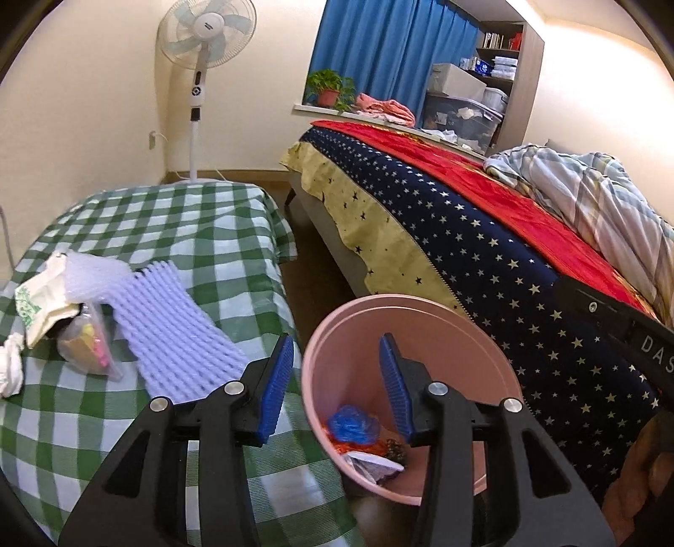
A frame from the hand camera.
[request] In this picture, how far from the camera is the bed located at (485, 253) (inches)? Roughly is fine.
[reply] The z-distance from the camera to the bed located at (485, 253) is 11 inches.
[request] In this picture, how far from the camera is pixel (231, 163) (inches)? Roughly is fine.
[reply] The z-distance from the camera to pixel (231, 163) is 52 inches.
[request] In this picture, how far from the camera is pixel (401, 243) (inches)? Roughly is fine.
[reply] The z-distance from the camera to pixel (401, 243) is 17 inches.
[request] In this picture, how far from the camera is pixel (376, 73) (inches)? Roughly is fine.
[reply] The z-distance from the camera to pixel (376, 73) is 68 inches.
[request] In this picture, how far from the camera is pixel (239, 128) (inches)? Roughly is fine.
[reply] The z-distance from the camera to pixel (239, 128) is 48 inches.
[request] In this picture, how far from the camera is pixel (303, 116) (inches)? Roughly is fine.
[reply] The z-distance from the camera to pixel (303, 116) is 52 inches.
